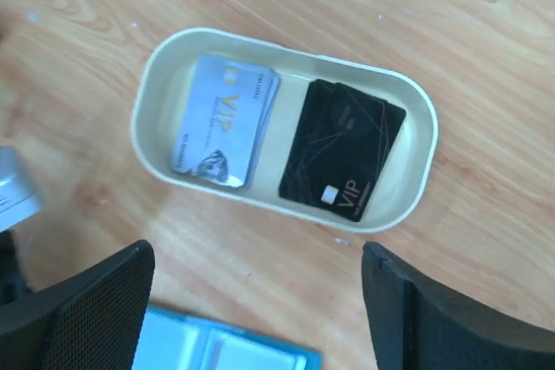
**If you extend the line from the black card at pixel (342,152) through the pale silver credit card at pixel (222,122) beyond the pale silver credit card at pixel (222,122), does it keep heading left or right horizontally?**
Left

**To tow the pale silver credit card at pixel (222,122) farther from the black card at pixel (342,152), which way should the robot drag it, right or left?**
Left

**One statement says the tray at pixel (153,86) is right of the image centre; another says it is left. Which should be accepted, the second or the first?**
The second

